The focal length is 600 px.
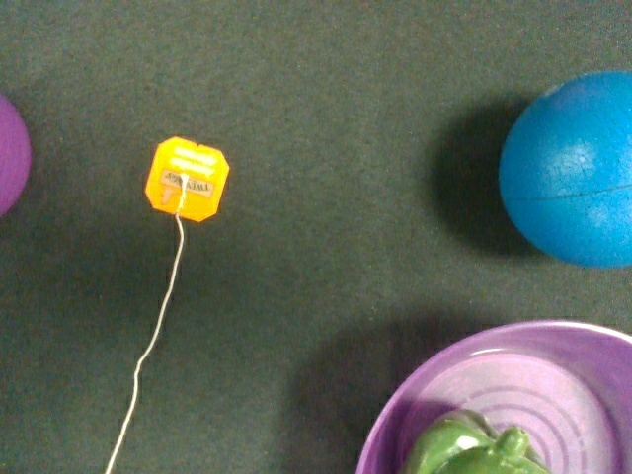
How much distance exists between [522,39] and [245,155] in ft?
0.371

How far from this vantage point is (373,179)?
0.750 feet

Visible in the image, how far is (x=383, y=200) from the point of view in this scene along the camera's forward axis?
0.229 meters

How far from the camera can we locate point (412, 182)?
0.749 feet

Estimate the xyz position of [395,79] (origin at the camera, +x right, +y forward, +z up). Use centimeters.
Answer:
(3.0, 22.9, 6.0)

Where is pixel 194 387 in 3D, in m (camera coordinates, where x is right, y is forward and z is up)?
(-0.047, 0.230, -0.057)

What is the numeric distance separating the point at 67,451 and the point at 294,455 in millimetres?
87

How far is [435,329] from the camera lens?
22.8 centimetres

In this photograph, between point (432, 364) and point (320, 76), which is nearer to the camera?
point (432, 364)

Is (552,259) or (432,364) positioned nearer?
(432,364)

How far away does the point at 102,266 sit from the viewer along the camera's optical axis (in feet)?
0.758

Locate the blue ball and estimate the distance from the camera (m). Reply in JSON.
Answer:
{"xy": [572, 171], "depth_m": 0.177}

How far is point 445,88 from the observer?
0.228m

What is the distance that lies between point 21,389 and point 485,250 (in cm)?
18.5

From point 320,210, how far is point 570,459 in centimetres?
13.1

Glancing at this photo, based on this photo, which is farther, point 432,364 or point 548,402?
point 548,402

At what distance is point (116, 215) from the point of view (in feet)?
0.758

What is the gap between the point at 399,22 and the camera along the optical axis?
229mm

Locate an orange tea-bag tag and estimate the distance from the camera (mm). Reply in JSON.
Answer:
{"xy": [187, 179], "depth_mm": 224}
